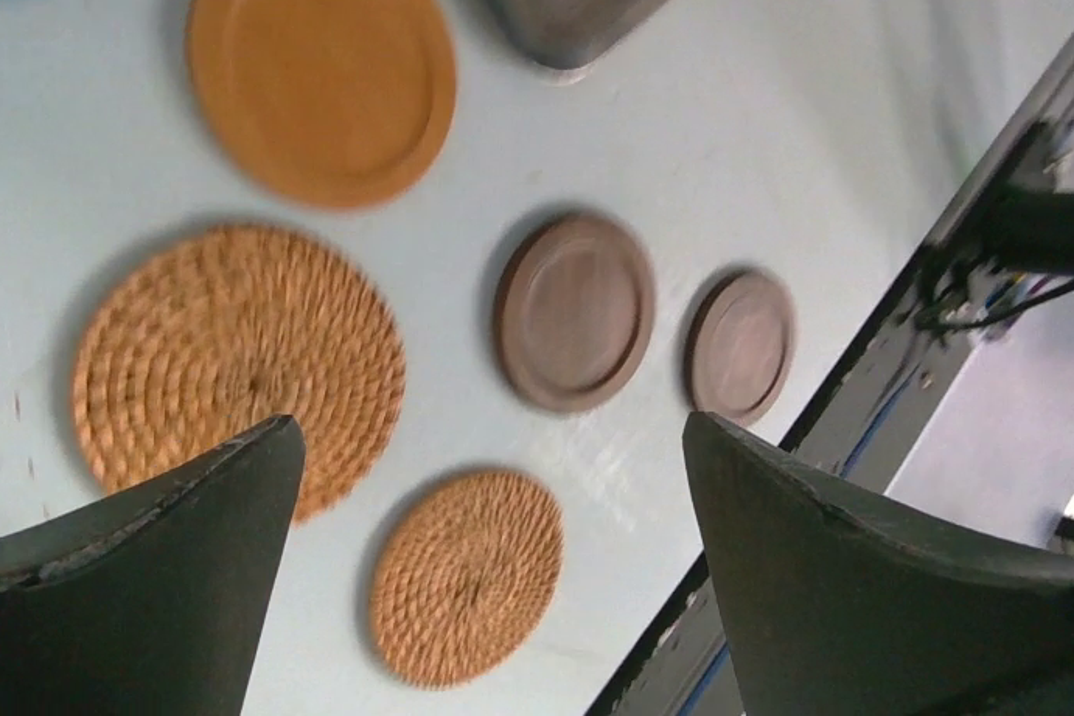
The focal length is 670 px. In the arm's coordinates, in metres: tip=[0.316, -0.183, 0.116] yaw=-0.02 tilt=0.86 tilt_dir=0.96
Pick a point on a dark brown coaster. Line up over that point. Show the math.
Dark brown coaster: pixel (572, 316)
Where the gripper would land: (334, 351)
Gap right in the image ≈ 0.108 m
Gap up in the image ≈ 0.003 m
Image right, in the arm's axes = (cos(yaw), sin(yaw)) = (cos(-0.02), sin(-0.02)) = (1.000, -0.020)
Image up, in the arm's axes = (-sin(yaw), cos(yaw)) = (0.020, 1.000)
Move = gap right × image right + gap up × image up = 0.108 × (1.000, -0.020) + 0.003 × (0.020, 1.000) = (0.108, 0.001) m
Goal = tip + move = (0.316, -0.183) + (0.108, 0.001) = (0.424, -0.182) m
Distance to move = √(0.108² + 0.001²) = 0.108 m
Lined up before the move (within 0.02 m)? 0.108 ≥ 0.02, so no
